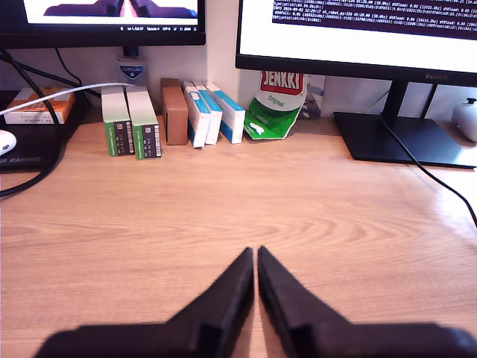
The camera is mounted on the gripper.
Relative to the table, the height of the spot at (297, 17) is 17 cm.
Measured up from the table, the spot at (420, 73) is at 12 cm.
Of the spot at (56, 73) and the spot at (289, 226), the spot at (56, 73) is higher.
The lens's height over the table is 22 cm.
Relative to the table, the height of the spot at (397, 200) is 0 cm.
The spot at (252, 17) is 17 cm above the table.
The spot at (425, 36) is 16 cm above the table.
